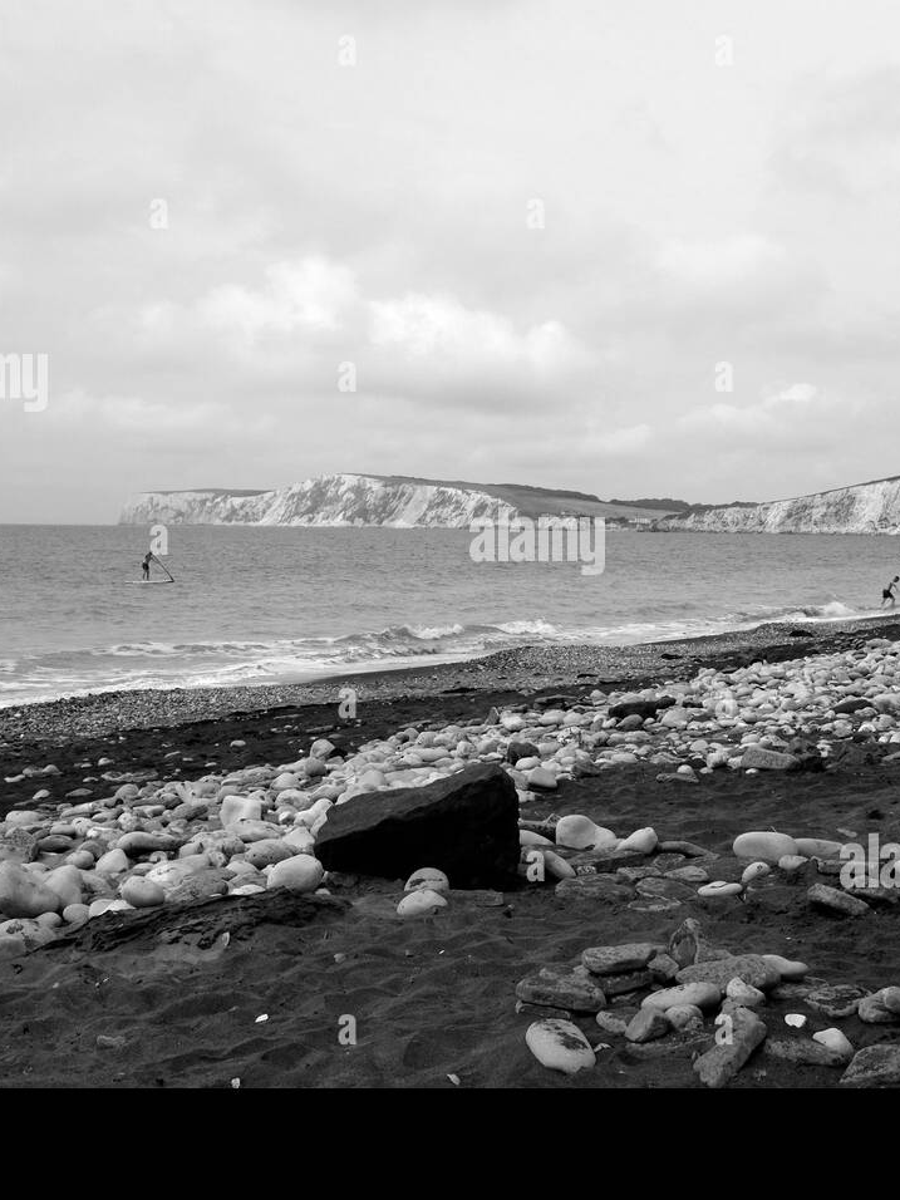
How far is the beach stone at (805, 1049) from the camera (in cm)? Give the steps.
Edge pixels: (765, 1047), (854, 1047)
Physical span ≈ 30.4 cm
Span in the image = 854 - 765 = 89 px
Focal length ≈ 1030 px
Distance = focal length × physical span / span in the image = 1030 × 30.4 / 89 = 351.8 cm
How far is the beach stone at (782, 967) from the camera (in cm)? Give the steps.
Edge pixels: (760, 958), (809, 972)
Physical span ≈ 20.5 cm
Span in the image = √((809 - 760)² + (972 - 958)²) = 51 px
Distance = focal length × physical span / span in the image = 1030 × 20.5 / 51 = 414.0 cm
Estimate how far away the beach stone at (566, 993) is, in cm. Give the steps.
Edge pixels: (517, 984), (607, 1000)
Physical span ≈ 36.5 cm
Span in the image = √((607 - 517)² + (1000 - 984)²) = 91 px
Distance = focal length × physical span / span in the image = 1030 × 36.5 / 91 = 413.1 cm
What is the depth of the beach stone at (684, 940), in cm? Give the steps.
Edge pixels: (688, 917), (679, 968)
Physical span ≈ 22.6 cm
Span in the image = √((688 - 679)² + (968 - 917)²) = 52 px
Distance = focal length × physical span / span in the image = 1030 × 22.6 / 52 = 447.7 cm
